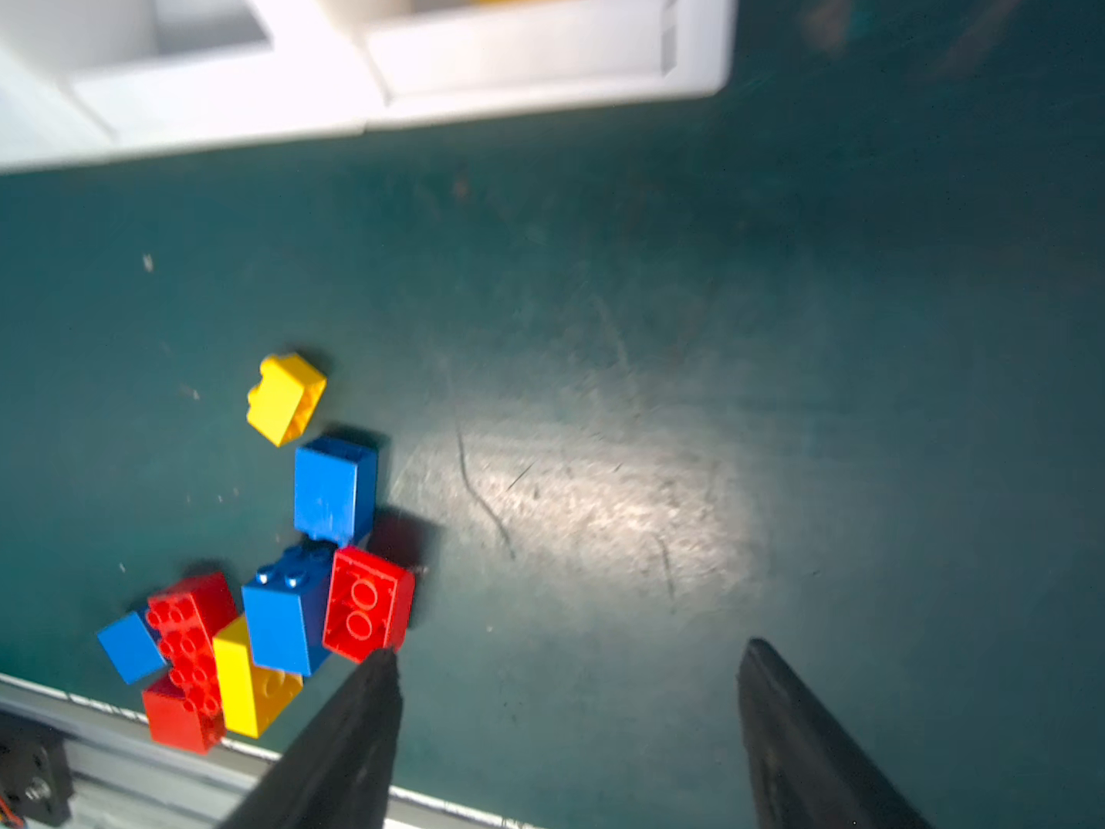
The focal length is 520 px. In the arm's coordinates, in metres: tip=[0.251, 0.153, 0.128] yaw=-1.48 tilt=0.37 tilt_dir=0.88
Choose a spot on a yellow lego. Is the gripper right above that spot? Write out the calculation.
Yellow lego: at (258, 691)
Where the gripper would land: (629, 454)
Gap right in the image ≈ -0.174 m
Gap up in the image ≈ -0.121 m
Image right, in the arm's axes = (cos(yaw), sin(yaw)) = (cos(-1.48), sin(-1.48)) = (0.091, -0.996)
Image up, in the arm's axes = (-sin(yaw), cos(yaw)) = (0.996, 0.091)
Move = gap right · image right + gap up · image up = -0.174 · (0.091, -0.996) + (-0.121) · (0.996, 0.091) = (-0.136, 0.162) m
Target = tip + move = (0.251, 0.153) + (-0.136, 0.162) = (0.115, 0.315) m
Length of the move = √((-0.136)² + 0.162²) = 0.212 m
Lined up (within 0.02 m)? 0.212 ≥ 0.02, so no
